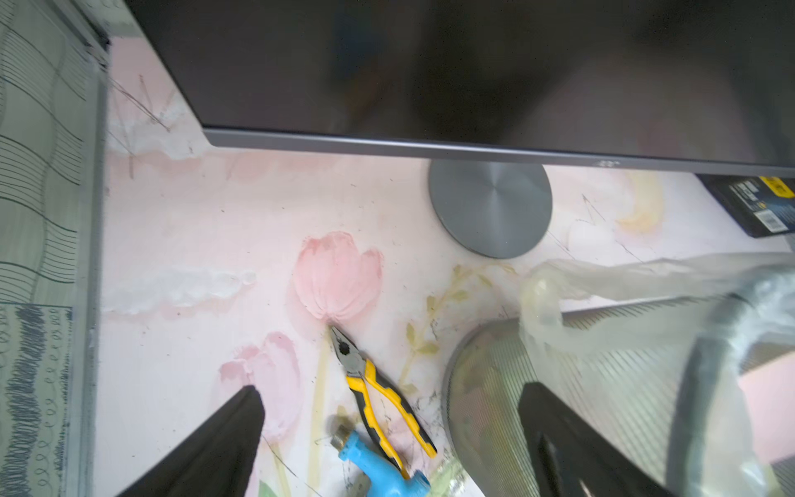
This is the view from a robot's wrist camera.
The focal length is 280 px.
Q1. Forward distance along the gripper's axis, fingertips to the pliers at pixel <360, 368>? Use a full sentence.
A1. The fingertips would come level with the pliers at pixel <360, 368> after a forward move of 15.7 centimeters.

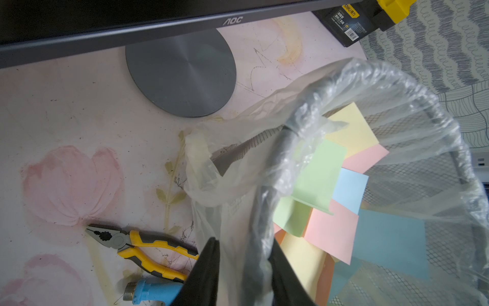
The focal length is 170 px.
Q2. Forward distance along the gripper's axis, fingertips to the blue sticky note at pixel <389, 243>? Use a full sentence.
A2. The fingertips would come level with the blue sticky note at pixel <389, 243> after a forward move of 6.4 centimeters.

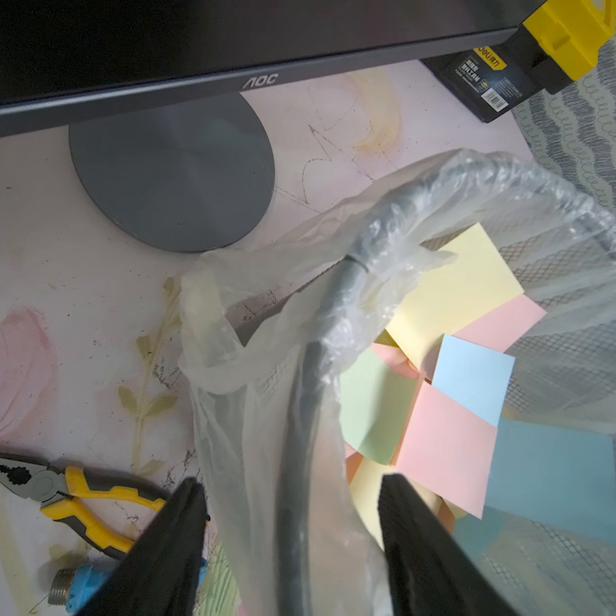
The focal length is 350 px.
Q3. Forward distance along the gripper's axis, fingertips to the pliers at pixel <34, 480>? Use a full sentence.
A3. The fingertips would come level with the pliers at pixel <34, 480> after a forward move of 10.9 centimeters.

